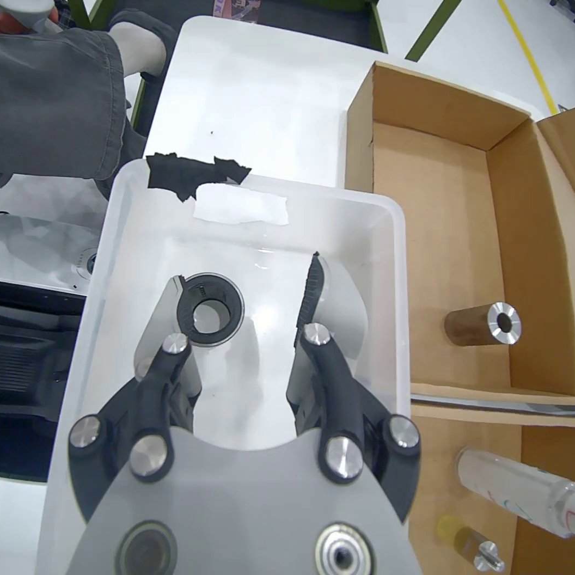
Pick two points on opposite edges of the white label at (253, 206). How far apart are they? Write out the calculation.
Actual span ~ 7.1 cm
Edge pixels: (196, 200), (287, 211)
Apparent span = sqrt((287 - 196)**2 + (211 - 200)**2) = 92 px
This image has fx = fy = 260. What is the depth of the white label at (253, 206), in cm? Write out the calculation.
Distance from the camera = focal length * actual span / apparent span = 260 * 7.1 / 92 = 20.1 cm
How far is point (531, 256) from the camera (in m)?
0.263
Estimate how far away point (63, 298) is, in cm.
45.4
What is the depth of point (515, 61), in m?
1.496
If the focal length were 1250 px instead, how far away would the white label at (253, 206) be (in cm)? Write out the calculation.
Distance from the camera = focal length * actual span / apparent span = 1250 * 7.1 / 92 = 96.5 cm
